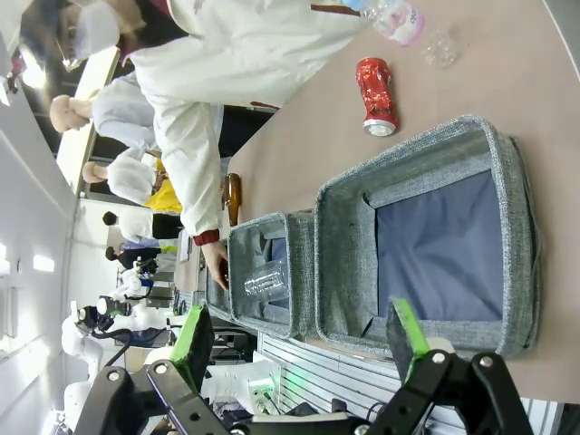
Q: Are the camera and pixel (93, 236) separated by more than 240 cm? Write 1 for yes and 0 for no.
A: 1
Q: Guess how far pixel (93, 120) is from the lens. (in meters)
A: 1.191 m.
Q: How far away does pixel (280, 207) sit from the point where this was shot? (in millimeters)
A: 804 mm.
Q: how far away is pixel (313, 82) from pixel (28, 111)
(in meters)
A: 3.051 m.
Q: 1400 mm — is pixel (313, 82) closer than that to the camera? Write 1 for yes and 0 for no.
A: 1
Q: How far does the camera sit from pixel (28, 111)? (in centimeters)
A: 225.4 cm.
